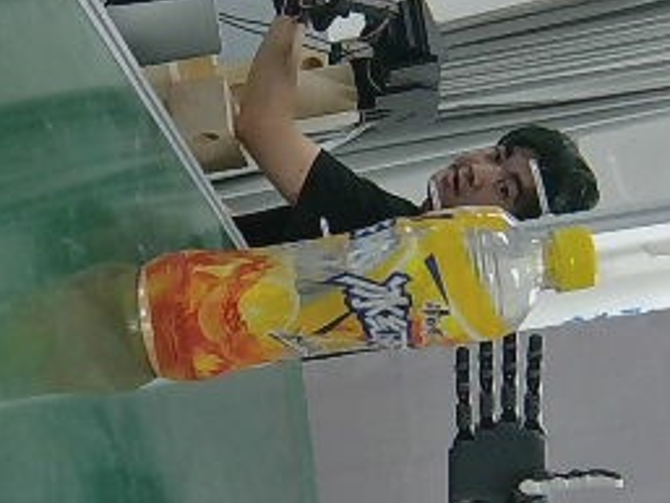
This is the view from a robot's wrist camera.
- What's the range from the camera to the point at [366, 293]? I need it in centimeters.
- 59.5 centimeters.
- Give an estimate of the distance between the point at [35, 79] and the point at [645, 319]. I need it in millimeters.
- 1452 millimeters.
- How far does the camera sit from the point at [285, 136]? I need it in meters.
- 2.033 meters.
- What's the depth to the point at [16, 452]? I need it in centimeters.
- 37.1 centimeters.
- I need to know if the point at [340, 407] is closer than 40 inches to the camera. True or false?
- False.
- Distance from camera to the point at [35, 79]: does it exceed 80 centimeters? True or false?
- False.
